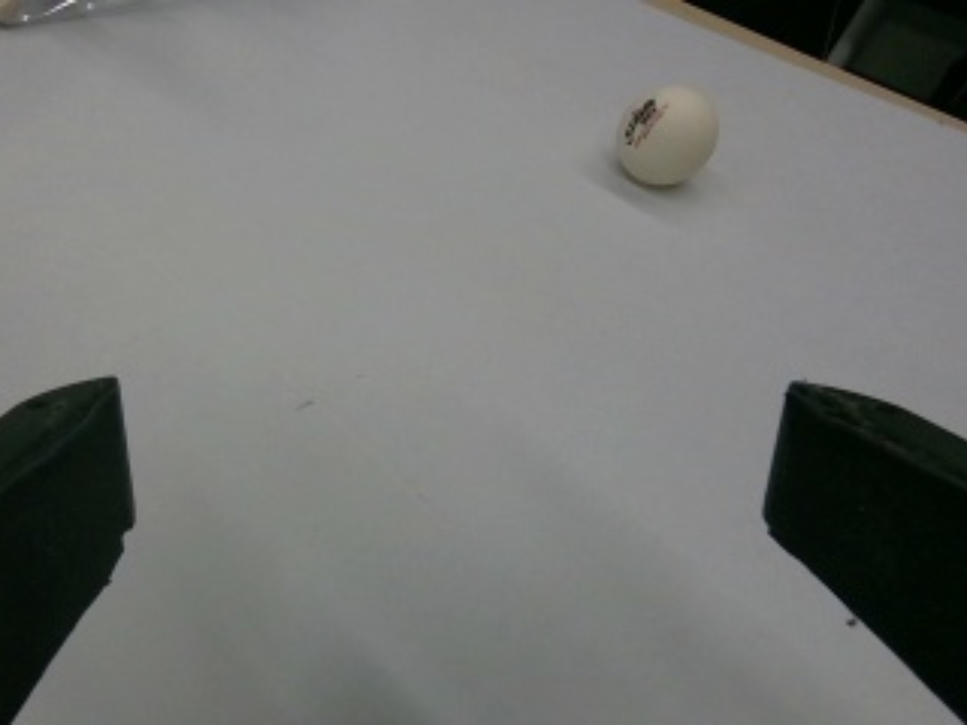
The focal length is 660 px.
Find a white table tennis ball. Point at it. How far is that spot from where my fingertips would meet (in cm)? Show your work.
Where the fingertips would meet: pixel (443, 400), depth ≈ 11.2 cm
White table tennis ball: pixel (666, 137), depth ≈ 25.9 cm
Forward = object depth − fingertip depth = 25.9 − 11.2 = 14.7 cm
Right of the fingertips ≈ 10.0 cm
Down from the fingertips ≈ -9.5 cm
Total distance = √(forward² + right² + down²) = √(14.7² + 10.0² + (-9.5)²) = 20.2 cm
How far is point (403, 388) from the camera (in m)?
0.195
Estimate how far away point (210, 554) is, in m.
0.155
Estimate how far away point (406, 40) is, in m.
0.346
